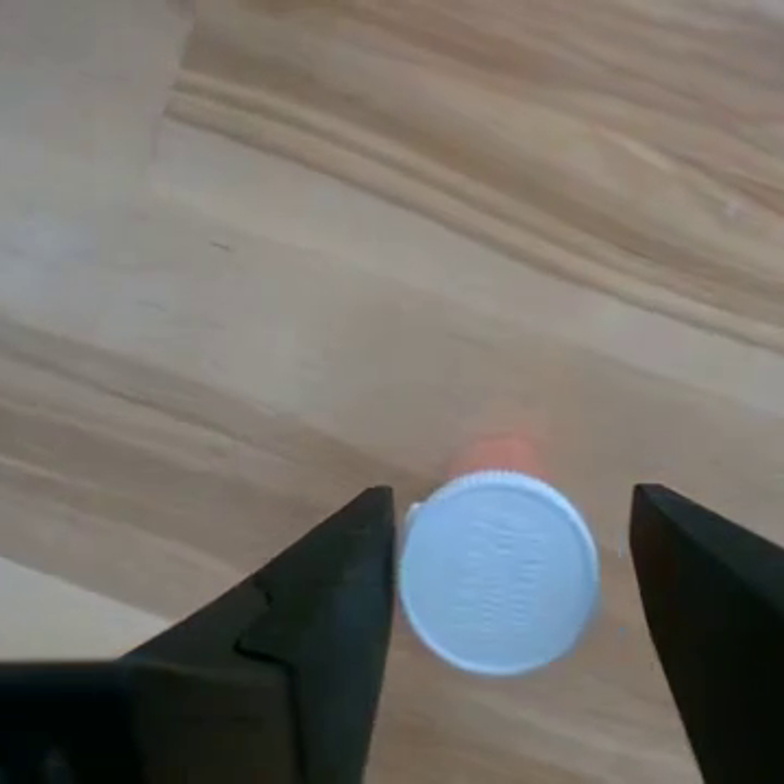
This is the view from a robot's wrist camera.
the white cap located at 499,569 aperture needed	1.0 inches
the white cap located at 499,569 range from camera	3.5 inches
